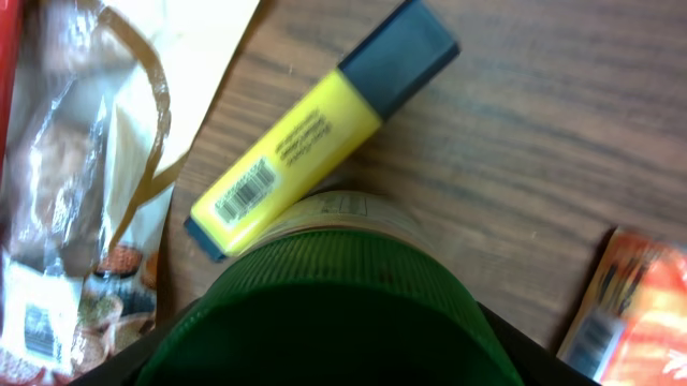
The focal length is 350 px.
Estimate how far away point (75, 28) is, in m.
0.11
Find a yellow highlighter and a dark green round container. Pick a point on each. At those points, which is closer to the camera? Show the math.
Yellow highlighter: pixel (409, 48), depth ≈ 10.7 cm
Dark green round container: pixel (337, 309), depth ≈ 5.3 cm
Compare the depths: 5.3 < 10.7
Answer: dark green round container
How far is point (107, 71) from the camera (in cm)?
11.7
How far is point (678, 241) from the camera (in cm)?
11.9
